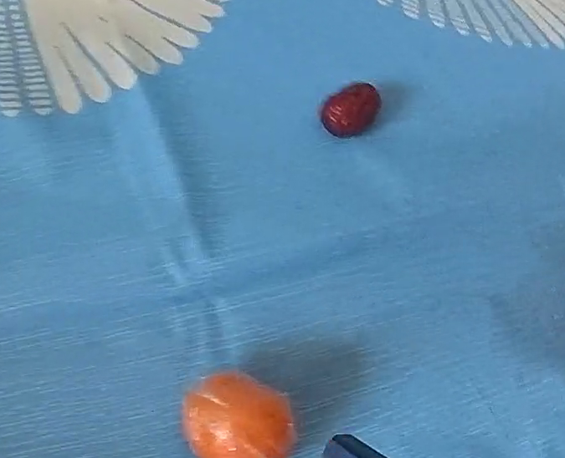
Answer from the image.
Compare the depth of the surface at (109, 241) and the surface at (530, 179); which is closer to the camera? surface at (109, 241)
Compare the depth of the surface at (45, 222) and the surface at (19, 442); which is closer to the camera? surface at (19, 442)
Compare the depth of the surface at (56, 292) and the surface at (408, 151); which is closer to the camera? surface at (56, 292)
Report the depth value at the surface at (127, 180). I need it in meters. 0.256
